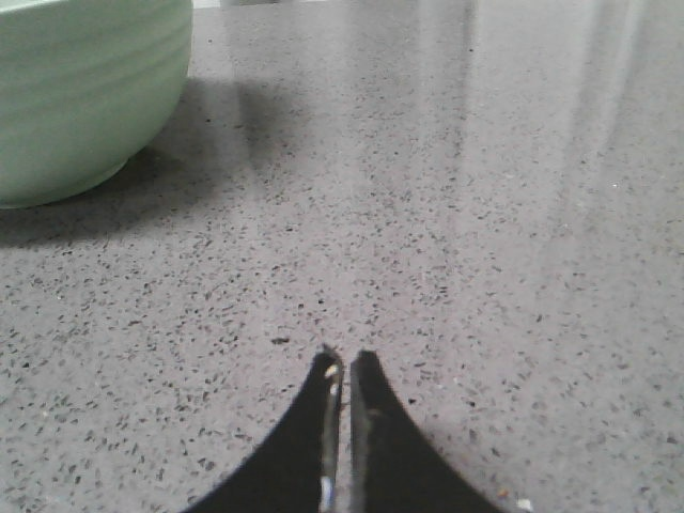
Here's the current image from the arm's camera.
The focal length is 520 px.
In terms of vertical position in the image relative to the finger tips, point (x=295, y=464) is further down.
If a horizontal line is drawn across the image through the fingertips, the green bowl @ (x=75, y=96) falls above it.
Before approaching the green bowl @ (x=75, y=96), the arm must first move 4.0 inches to the left and 2.1 inches up.
